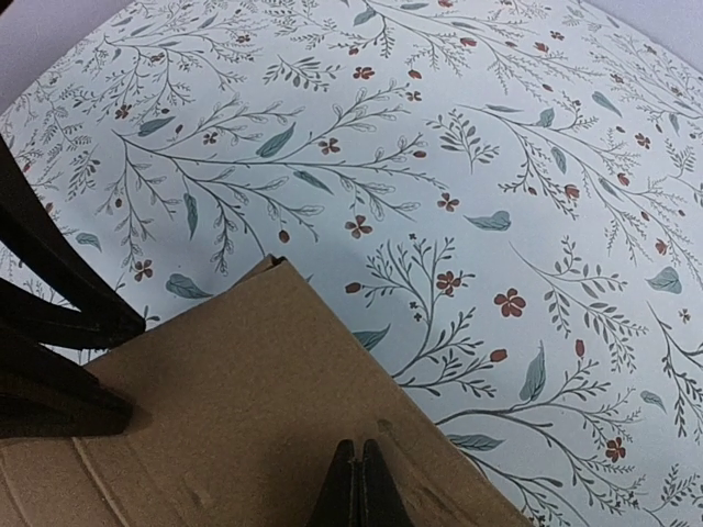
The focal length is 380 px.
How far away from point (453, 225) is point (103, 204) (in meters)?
0.24

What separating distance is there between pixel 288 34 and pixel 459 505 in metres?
0.35

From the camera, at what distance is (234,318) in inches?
4.41

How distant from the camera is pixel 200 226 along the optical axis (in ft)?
0.70

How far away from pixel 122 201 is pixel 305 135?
0.14 meters

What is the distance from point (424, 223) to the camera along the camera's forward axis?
0.21 metres

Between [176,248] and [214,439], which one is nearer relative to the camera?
[214,439]

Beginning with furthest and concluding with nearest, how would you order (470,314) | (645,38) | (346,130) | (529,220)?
(645,38)
(346,130)
(529,220)
(470,314)

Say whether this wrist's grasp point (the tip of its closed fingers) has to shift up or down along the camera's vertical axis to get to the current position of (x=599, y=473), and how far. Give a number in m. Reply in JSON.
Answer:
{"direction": "down", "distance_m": 0.059}

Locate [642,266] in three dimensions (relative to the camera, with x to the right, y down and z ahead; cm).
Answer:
(18.5, 0.3, 19.1)

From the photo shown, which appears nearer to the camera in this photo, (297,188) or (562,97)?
(297,188)

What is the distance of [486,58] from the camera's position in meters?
0.27

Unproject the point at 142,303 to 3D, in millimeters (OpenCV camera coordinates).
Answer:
(-124, 25, 195)

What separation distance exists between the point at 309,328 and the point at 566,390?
142mm

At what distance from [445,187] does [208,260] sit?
0.478ft

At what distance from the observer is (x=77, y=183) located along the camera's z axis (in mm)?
237

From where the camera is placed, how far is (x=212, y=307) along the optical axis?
112 millimetres

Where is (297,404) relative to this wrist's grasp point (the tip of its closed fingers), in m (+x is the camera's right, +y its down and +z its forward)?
(-0.017, -0.012, 0.008)

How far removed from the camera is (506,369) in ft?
0.57

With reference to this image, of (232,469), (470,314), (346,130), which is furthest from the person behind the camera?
(346,130)

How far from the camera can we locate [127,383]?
91mm

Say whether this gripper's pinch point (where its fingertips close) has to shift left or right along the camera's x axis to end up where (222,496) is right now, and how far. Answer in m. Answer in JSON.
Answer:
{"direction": "left", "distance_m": 0.036}

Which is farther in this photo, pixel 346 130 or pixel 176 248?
pixel 346 130

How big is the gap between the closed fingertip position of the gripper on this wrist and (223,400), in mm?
40

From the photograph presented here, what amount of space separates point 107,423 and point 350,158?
0.20 metres

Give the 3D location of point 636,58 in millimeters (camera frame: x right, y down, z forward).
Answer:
(305, -218, 281)

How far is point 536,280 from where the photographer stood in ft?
0.63
